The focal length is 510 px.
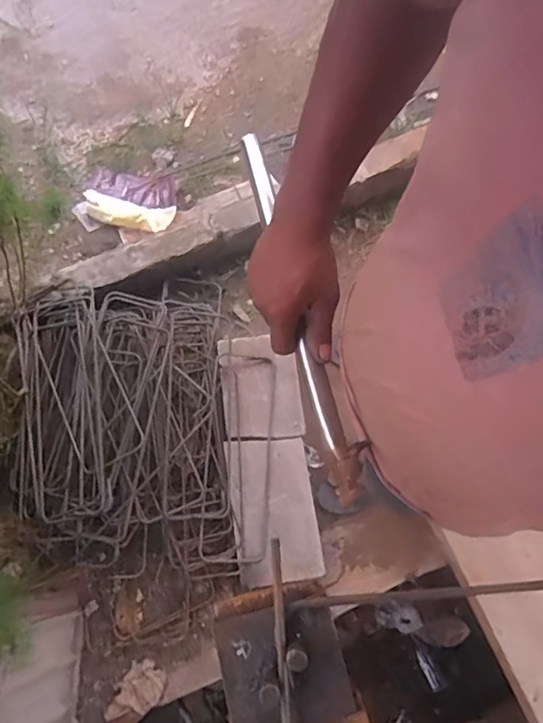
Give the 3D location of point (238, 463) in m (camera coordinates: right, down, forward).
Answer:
(-0.080, 0.250, 1.247)

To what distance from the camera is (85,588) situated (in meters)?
1.173

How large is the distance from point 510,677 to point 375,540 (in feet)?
1.325

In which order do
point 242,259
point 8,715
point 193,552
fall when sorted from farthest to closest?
point 242,259 > point 193,552 > point 8,715

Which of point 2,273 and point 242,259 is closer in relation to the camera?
point 2,273

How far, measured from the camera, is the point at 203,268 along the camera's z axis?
1.371 metres

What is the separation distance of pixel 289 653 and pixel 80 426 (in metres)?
0.868

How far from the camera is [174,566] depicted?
1226mm

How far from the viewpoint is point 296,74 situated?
5.534ft

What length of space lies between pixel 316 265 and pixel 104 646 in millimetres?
1112

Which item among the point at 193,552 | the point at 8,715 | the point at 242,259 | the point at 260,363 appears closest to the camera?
the point at 8,715

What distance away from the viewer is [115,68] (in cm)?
144.7

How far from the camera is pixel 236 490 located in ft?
4.011

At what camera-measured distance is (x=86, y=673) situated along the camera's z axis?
1.131 meters

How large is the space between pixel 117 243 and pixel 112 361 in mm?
374

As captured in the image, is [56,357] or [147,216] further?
[147,216]

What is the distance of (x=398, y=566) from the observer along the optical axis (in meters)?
1.273

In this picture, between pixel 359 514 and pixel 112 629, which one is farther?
pixel 359 514

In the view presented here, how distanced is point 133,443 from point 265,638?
821 mm

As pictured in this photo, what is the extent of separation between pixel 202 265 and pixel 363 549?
84.5 centimetres

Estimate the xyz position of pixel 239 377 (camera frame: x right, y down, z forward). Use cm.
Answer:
(-7.9, 4.0, 126.8)

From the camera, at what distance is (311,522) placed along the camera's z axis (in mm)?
1253

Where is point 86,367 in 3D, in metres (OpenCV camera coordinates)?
(-0.431, 0.014, 1.185)
